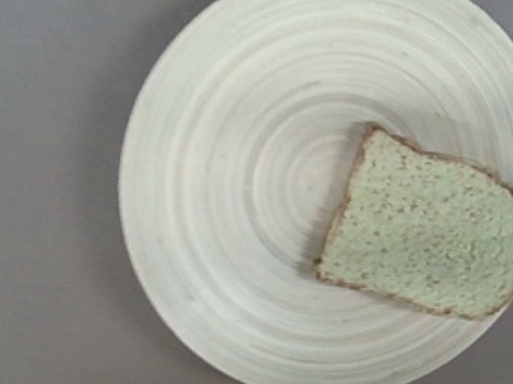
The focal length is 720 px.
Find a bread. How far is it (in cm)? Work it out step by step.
Position in the image: (429, 233)
Endpoints: (407, 303), (462, 160)
Span in pixels = √((462 − 407)² + (303 − 160)²) = 153 px
Actual span ≈ 10.9 cm
Distance from the camera = focal length × actual span ÷ span in pixels = 720 × 10.9 ÷ 153 = 51.3 cm
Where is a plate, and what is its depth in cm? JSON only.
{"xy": [251, 113], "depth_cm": 48.7}
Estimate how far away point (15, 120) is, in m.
0.47
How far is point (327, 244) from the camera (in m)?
0.51
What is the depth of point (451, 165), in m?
0.50
